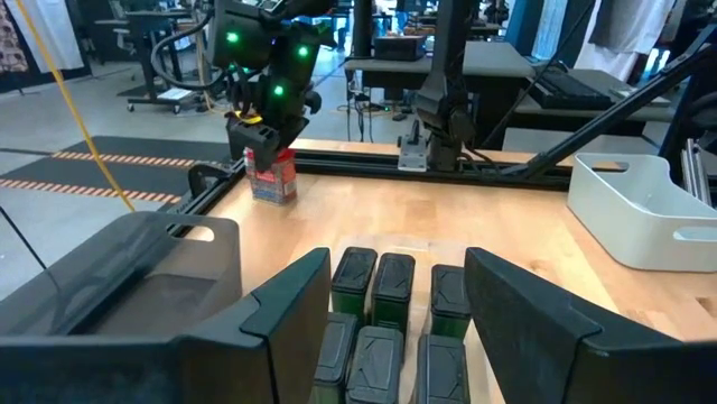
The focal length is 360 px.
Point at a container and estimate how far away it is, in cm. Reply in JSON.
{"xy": [374, 377], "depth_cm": 22.0}
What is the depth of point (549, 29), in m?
4.168
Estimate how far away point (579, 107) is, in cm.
84.1
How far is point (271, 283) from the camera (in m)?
0.083
